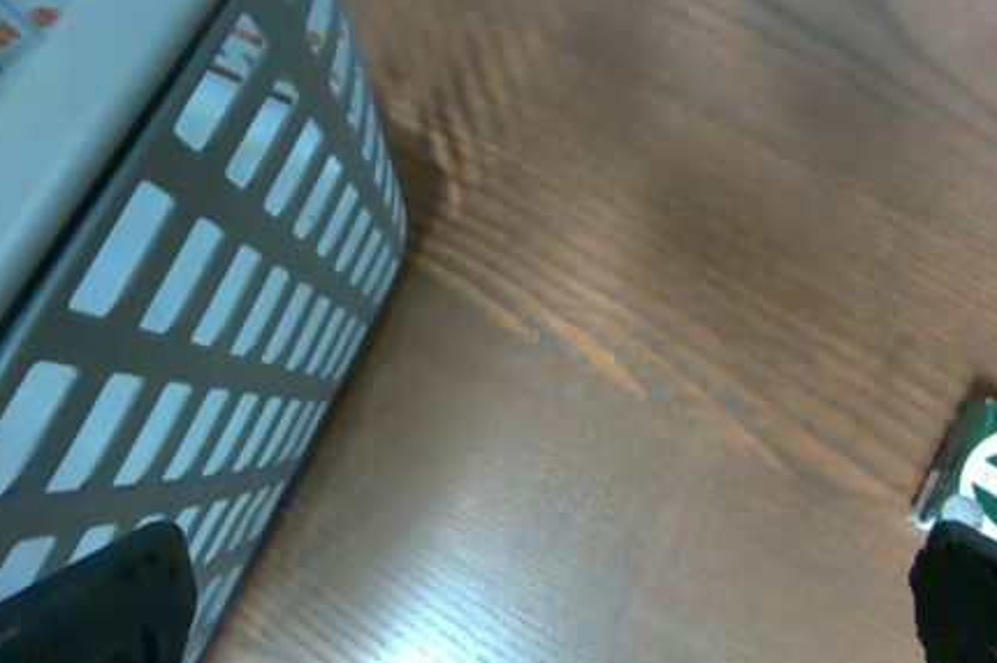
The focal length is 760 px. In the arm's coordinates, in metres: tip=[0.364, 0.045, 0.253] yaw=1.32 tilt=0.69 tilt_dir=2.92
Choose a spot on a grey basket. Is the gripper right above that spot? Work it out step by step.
Grey basket: pixel (79, 230)
Where the gripper would land: (553, 505)
Error right in the picture: about -0.073 m
Error up in the picture: about 0.048 m
Picture right, in the arm's axes = (cos(yaw), sin(yaw)) = (cos(1.32), sin(1.32)) = (0.248, 0.969)
Picture up, in the arm's axes = (-sin(yaw), cos(yaw)) = (-0.969, 0.248)
Move = error right * picture right + error up * picture up = -0.073 * (0.248, 0.969) + 0.048 * (-0.969, 0.248) = (-0.065, -0.059) m
Target = tip + move = (0.364, 0.045) + (-0.065, -0.059) = (0.299, -0.014) m
Length of the move = sqrt((-0.065)^2 + (-0.059)^2) = 0.088 m
Lined up (within 0.02 m)? 0.088 >= 0.02, so no
